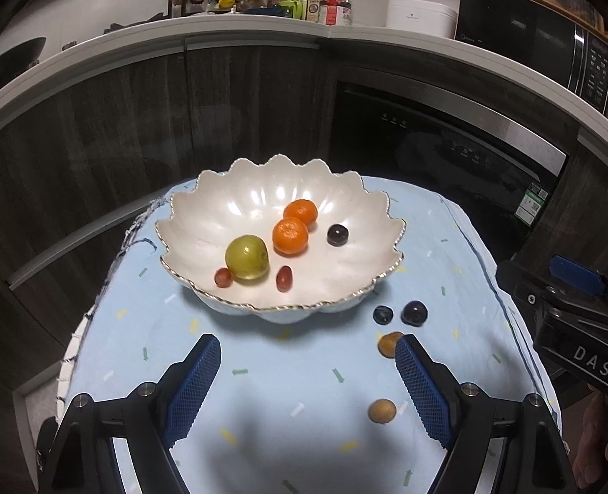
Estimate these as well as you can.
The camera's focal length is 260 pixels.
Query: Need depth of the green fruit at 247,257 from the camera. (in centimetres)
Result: 25.6 cm.
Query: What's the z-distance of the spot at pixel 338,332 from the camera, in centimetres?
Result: 24.9 cm.
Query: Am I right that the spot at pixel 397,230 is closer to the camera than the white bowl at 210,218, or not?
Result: Yes.
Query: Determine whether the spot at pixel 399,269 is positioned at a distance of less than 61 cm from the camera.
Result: Yes.
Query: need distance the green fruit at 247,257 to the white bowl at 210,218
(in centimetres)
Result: 11.8 cm.
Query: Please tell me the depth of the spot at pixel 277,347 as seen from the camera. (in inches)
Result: 9.2 in.
